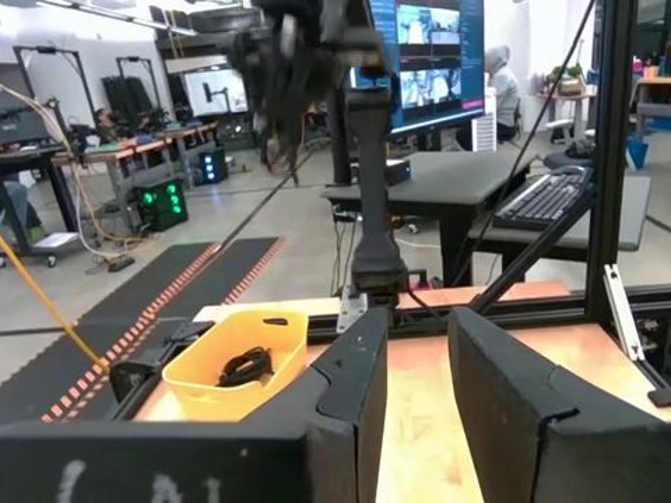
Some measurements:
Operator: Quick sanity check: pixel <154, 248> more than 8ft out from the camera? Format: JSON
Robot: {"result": true}
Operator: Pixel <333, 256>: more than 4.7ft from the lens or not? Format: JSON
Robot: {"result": true}
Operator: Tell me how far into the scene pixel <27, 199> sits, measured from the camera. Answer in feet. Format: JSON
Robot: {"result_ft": 13.2}
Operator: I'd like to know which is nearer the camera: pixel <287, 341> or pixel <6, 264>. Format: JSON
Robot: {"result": "pixel <287, 341>"}
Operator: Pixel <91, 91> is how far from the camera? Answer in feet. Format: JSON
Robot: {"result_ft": 16.5}
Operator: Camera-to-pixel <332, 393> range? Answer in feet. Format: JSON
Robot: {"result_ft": 0.2}
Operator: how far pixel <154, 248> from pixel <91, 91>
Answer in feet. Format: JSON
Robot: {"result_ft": 7.1}
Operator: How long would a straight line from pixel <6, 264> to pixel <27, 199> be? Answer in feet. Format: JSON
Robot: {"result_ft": 2.1}
